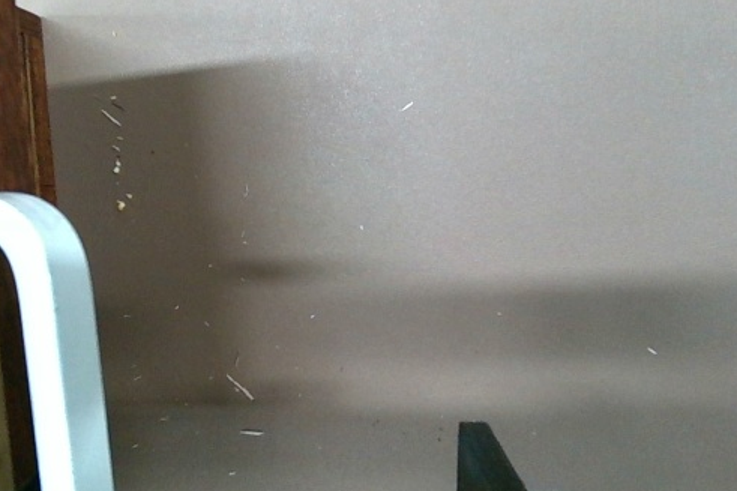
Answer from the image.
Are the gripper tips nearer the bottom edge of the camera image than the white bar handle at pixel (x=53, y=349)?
yes
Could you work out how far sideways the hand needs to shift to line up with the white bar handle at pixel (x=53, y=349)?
left: 4.0cm
